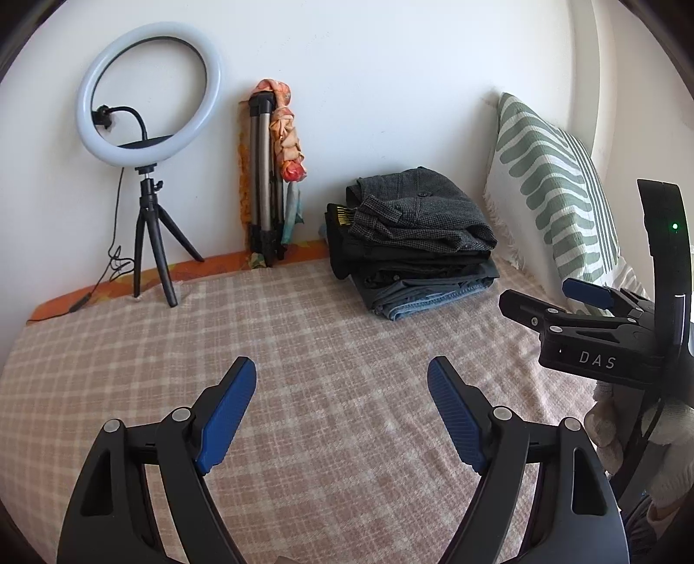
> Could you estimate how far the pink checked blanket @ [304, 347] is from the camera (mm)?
About 321mm.
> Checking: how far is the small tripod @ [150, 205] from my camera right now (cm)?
About 32.3cm.
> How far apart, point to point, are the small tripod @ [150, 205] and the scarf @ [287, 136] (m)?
About 0.240m.
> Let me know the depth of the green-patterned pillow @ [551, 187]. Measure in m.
About 0.380m.
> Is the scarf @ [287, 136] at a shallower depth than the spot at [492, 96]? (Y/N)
Y.
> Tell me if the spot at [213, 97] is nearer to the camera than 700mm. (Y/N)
Y.
